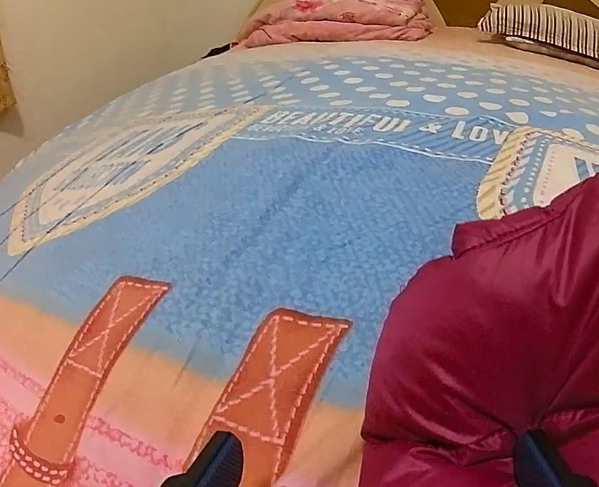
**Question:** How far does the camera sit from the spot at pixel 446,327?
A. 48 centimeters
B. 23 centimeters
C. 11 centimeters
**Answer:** C

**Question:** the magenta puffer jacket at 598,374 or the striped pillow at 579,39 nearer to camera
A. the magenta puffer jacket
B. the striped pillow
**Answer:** A

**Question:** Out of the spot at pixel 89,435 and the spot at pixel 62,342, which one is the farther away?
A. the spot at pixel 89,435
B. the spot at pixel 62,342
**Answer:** B

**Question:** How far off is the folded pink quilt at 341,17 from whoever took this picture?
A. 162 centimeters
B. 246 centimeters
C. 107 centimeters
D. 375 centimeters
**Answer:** C

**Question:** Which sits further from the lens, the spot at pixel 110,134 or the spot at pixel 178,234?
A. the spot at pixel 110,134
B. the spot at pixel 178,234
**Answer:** A

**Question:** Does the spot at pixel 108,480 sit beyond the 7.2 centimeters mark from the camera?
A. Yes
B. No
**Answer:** A

